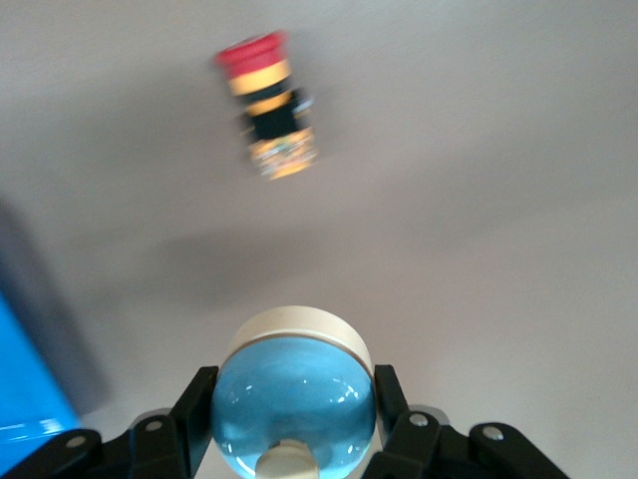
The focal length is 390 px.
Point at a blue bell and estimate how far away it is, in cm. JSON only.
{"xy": [293, 399], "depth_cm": 12.1}
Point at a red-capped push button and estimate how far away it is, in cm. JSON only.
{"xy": [266, 103], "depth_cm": 21.9}
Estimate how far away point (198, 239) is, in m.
0.28
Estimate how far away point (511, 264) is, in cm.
32.2
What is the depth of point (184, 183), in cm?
26.2
